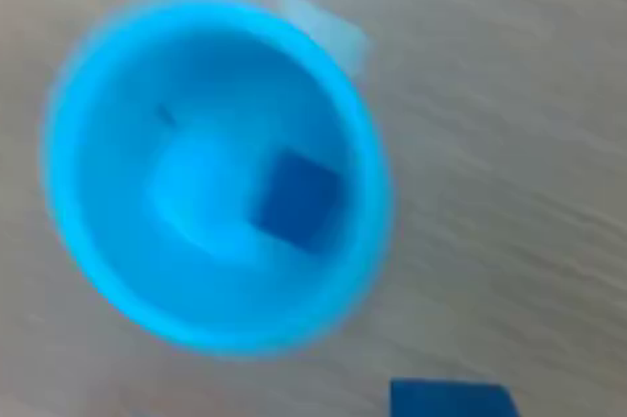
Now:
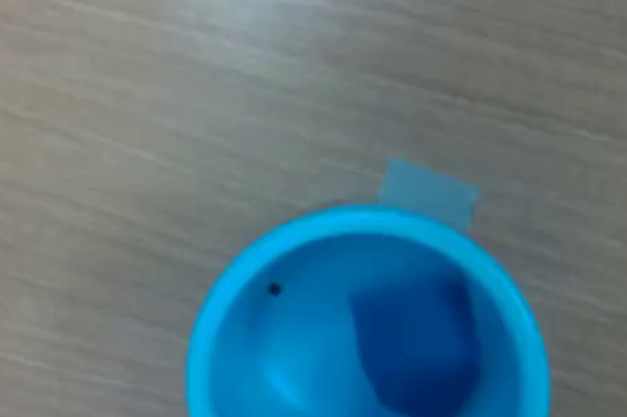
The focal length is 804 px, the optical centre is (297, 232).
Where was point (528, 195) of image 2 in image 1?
[419, 52]
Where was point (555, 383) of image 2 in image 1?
[429, 239]
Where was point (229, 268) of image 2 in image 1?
[95, 63]
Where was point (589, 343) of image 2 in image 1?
[464, 203]
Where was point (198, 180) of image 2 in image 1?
[105, 10]
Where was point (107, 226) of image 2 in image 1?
[16, 49]
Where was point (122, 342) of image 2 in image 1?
[25, 166]
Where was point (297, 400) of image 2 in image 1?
[185, 234]
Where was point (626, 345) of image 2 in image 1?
[499, 207]
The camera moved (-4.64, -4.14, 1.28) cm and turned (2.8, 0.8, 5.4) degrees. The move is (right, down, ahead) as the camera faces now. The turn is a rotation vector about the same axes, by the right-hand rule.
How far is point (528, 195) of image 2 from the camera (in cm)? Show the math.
Match in image 1: (419, 52)
Lens distortion: small
With the camera's turn undone = (419, 52) rotated by (-2.8, -0.8, -5.4) degrees = (391, 83)
Shift in x = 391 - 528 = -137 px
Pixels from centre = 391 - 297 = 94 px
Depth = (focal length * move right - pixels from centre * move ahead) / shift = (804 * (-4.64) - 94 * 1.28) / (-137) = (-3730.56 - 120.32) / (-137) = -3850.88 / (-137) = 28.1 cm
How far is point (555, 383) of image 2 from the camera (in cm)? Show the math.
Match in image 1: (429, 239)
Lens distortion: small
With the camera's turn undone = (429, 239) rotated by (-2.8, -0.8, -5.4) degrees = (420, 266)
Shift in x = 420 - 555 = -135 px
Pixels from centre = 420 - 297 = 123 px
Depth = (focal length * move right - pixels from centre * move ahead) / shift = (804 * (-4.64) - 123 * 1.28) / (-135) = (-3730.56 - 157.44) / (-135) = -3888 / (-135) = 28.8 cm
